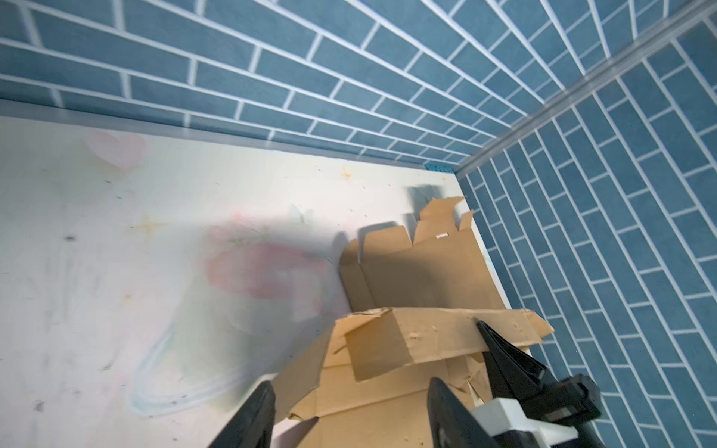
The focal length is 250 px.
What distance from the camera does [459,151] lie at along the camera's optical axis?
0.75 meters

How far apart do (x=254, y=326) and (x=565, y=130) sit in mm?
836

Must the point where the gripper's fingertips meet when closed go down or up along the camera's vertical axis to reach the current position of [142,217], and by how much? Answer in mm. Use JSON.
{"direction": "up", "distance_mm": 80}

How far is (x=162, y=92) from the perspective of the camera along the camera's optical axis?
1.028ft

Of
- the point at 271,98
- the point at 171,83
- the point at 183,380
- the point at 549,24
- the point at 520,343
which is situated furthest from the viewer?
the point at 549,24

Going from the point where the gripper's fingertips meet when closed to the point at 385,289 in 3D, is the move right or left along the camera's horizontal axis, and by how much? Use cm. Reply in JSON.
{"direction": "right", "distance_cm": 6.8}

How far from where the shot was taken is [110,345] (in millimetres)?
234

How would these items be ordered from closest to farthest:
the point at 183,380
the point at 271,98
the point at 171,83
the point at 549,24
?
1. the point at 183,380
2. the point at 171,83
3. the point at 271,98
4. the point at 549,24

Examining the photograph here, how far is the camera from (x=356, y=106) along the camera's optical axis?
0.44 meters

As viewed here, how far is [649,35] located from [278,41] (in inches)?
29.52

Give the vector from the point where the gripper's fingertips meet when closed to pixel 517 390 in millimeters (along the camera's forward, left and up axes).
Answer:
(148, -165, -81)

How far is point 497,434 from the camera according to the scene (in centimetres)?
18.4

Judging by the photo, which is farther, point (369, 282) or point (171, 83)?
point (369, 282)

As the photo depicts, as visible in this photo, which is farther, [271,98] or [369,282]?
[369,282]

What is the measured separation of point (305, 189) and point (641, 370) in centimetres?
84.7

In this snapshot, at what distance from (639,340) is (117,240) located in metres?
0.99

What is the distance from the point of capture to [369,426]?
13.61 inches

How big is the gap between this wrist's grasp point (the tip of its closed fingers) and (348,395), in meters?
0.29

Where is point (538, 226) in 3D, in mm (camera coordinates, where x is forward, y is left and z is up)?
(704, -535, 48)

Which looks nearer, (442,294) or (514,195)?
(442,294)

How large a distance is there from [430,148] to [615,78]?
41.4 cm

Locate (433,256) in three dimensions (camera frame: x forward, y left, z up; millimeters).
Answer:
(574, -195, -27)

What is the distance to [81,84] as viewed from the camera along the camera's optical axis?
278 mm

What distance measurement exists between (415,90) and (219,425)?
532 millimetres

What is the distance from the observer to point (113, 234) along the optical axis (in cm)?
26.3

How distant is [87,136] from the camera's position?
279 mm

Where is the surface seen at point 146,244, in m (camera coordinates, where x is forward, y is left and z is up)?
(0.277, 0.222, 0.001)
